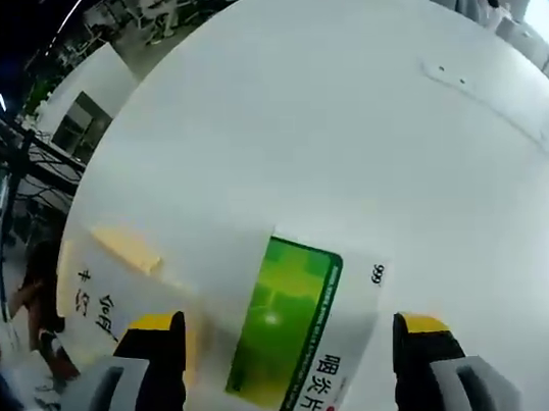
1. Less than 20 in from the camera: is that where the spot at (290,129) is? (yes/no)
Yes.
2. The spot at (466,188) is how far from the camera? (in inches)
5.4 in.
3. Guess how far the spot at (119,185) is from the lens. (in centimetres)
21.5 cm.
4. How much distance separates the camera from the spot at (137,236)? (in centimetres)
18.4 cm.
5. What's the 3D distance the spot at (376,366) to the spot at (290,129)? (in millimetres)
209 mm.
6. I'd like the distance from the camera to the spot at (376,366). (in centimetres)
11.1 cm.
